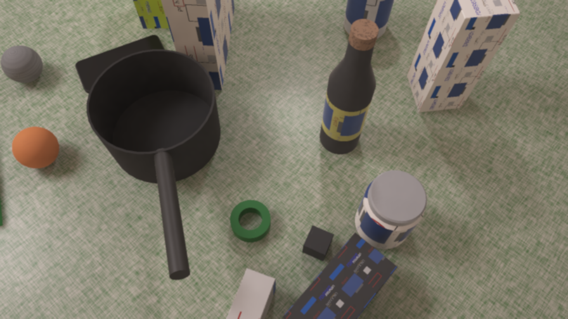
### What's the distance between the bottle at pixel x=350, y=91 and the point at x=344, y=31? Tell me briefly.
~283 millimeters

### what depth is the ball at pixel x=35, y=147 at
Tell me briefly.
Roughly 623 millimeters.

### The jar at pixel x=390, y=209 to the ball at pixel x=35, y=147, how far? Tell me briefly.
About 477 millimeters.

### How far does the point at x=241, y=231 sit from the point at x=320, y=97? Tell me briefly.
Looks like 259 millimeters.

